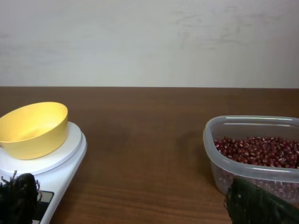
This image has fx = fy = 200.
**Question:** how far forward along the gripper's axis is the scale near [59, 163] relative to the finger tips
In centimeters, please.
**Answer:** The scale near [59, 163]: 17.7 cm.

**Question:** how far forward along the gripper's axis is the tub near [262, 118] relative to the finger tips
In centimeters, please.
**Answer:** The tub near [262, 118]: 20.6 cm.

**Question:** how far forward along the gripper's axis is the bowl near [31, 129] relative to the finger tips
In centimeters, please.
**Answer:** The bowl near [31, 129]: 25.3 cm.

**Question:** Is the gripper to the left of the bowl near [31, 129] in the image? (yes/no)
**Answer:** no

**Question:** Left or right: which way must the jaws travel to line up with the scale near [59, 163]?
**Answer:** Pretty sure it's left.

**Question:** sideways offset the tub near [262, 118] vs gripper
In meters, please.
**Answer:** Something like 0.194 m to the right.

